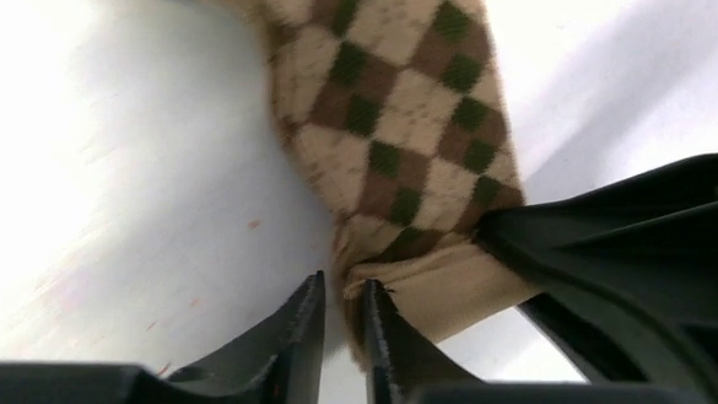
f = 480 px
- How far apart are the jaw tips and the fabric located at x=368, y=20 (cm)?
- 8 centimetres
